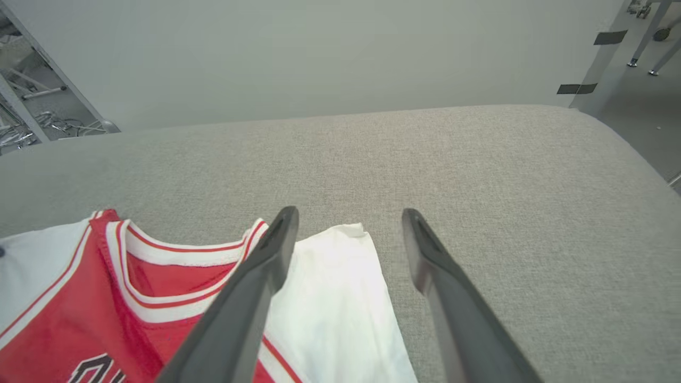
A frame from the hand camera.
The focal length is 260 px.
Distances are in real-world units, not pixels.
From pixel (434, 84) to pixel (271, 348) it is 53.1 cm.
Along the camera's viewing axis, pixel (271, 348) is 17.5 cm out.
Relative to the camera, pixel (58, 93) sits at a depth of 169.7 cm.
